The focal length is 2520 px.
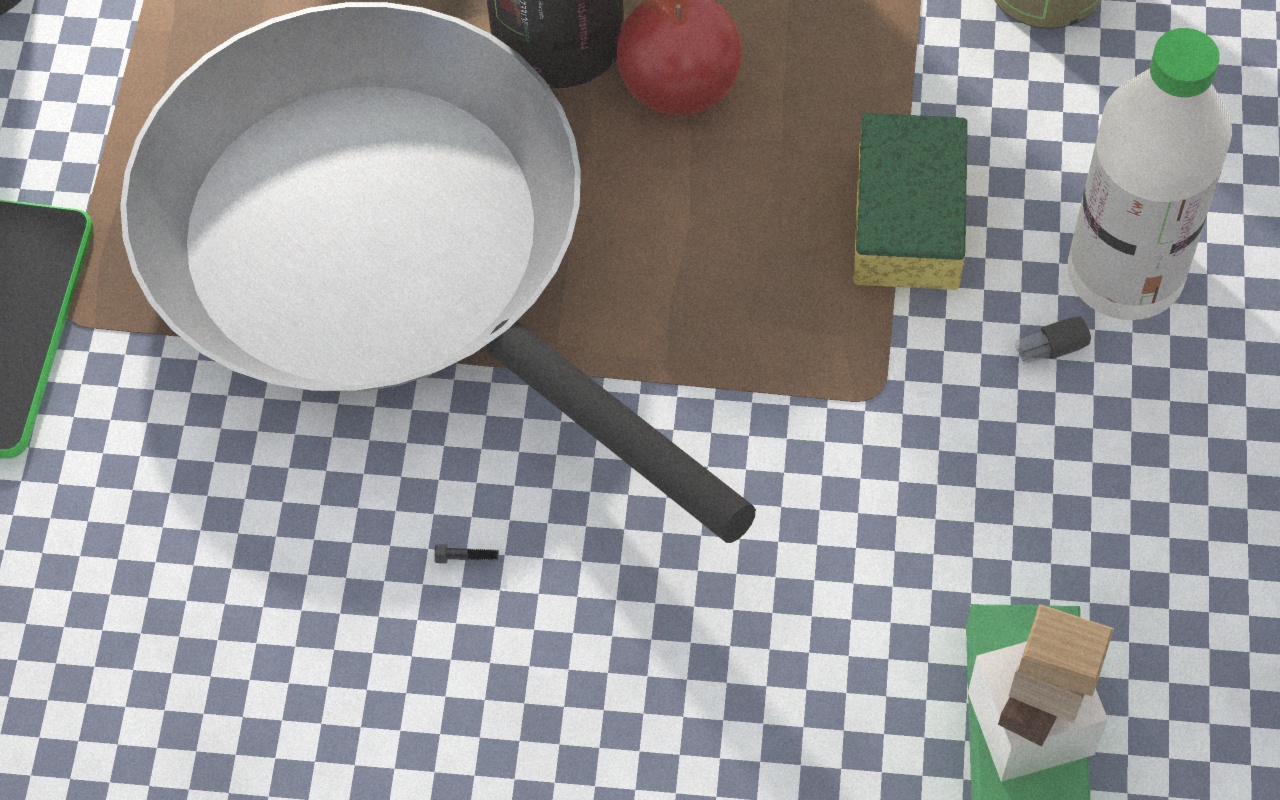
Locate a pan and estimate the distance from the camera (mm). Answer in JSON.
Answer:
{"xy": [375, 218], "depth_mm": 1350}

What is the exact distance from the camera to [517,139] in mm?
1361

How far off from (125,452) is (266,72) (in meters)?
0.23

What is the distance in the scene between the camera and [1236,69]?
1386 mm

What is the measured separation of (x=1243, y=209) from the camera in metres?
1.34

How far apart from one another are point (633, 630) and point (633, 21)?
0.33 metres

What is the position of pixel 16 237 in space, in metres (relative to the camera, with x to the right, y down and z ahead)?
(-0.333, -0.087, 1.345)

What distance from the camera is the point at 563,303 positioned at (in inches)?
52.23

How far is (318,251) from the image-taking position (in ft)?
4.40

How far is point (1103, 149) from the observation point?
1.21m

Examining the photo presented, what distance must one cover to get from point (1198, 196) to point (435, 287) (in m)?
0.40

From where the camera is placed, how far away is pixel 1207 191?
4.002 ft

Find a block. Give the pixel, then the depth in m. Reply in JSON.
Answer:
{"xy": [1065, 650], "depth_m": 1.077}

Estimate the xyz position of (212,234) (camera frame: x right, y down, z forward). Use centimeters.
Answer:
(-22.9, -8.9, 134.8)

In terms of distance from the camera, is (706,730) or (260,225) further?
(260,225)

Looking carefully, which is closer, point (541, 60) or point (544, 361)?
point (544, 361)

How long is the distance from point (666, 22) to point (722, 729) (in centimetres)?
37.9

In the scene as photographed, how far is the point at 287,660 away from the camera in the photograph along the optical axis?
4.057ft
